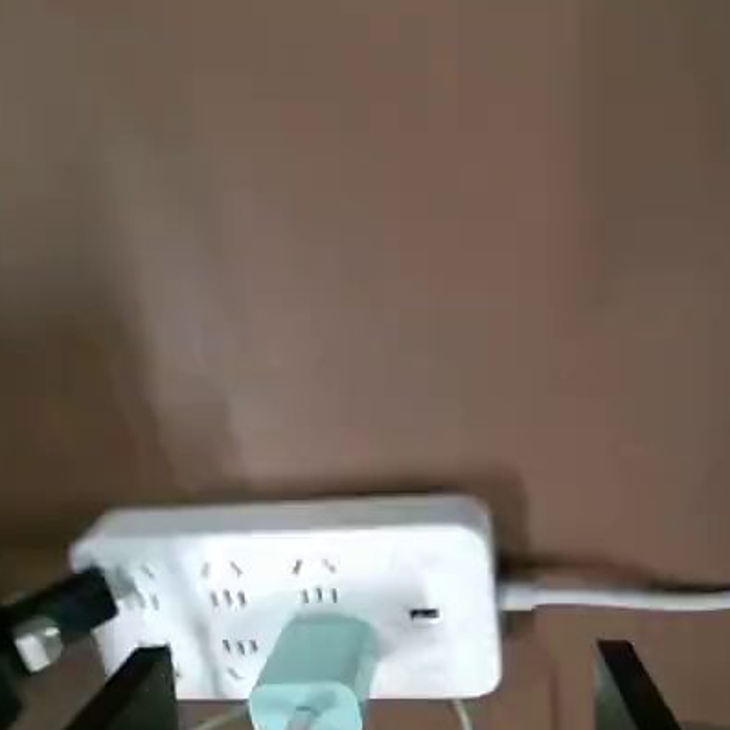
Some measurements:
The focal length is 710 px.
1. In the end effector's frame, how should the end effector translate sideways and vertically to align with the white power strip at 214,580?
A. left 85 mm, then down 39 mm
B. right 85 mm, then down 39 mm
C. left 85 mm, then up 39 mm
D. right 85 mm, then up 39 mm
A
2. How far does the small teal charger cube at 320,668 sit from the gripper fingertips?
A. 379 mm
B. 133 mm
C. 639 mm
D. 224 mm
B
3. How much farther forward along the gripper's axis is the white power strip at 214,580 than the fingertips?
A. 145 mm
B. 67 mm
A
